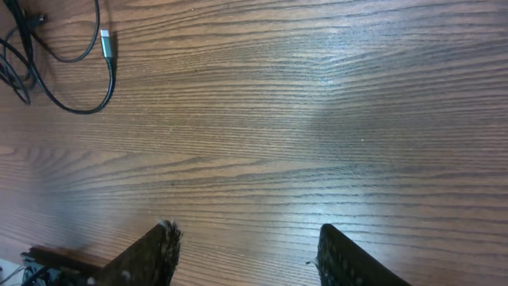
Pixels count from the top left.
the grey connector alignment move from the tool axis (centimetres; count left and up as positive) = 16.3, 6.4
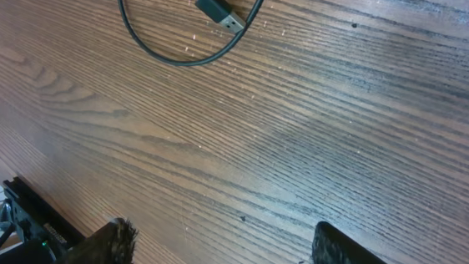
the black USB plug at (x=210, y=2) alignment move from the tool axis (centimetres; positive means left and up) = 0.9, 7.6
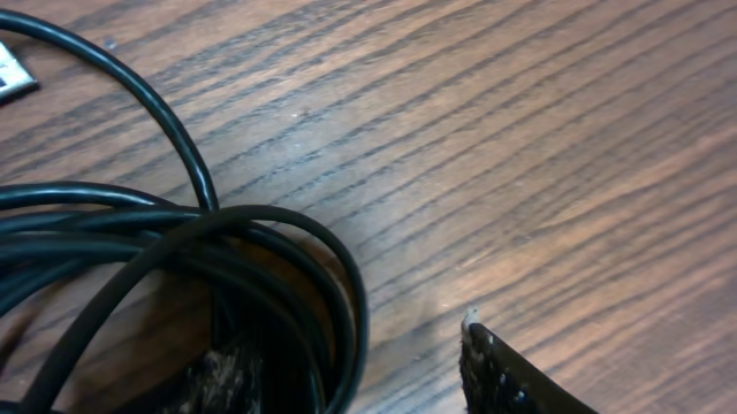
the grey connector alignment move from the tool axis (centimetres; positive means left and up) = 8.9, 5.8
